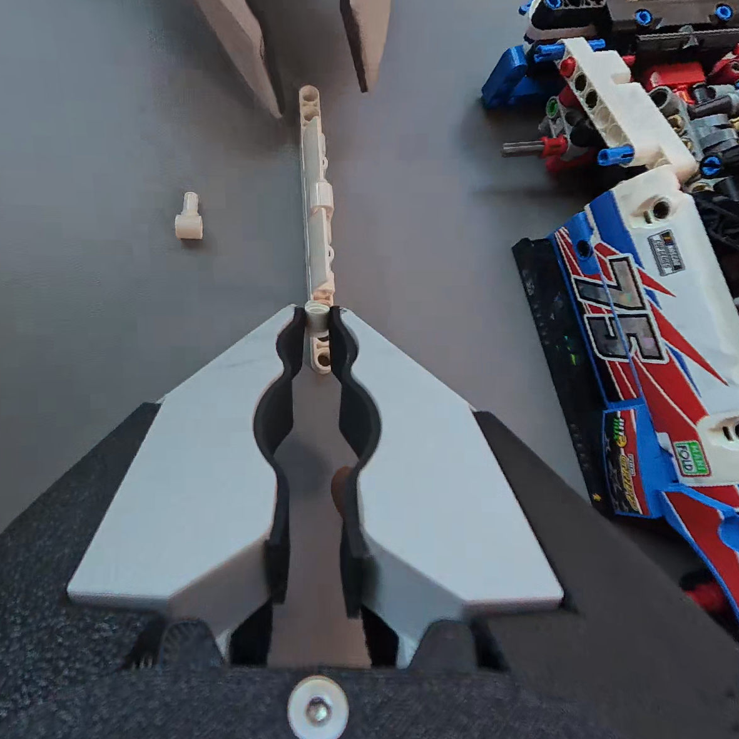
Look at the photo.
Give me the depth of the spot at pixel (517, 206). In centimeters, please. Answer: 19.5 cm
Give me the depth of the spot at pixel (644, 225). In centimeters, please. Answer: 15.5 cm
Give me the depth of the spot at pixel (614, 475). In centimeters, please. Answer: 17.0 cm
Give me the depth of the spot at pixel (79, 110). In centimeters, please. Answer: 16.4 cm
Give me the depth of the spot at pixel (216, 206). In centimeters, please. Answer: 16.8 cm
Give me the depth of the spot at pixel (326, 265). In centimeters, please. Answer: 15.5 cm
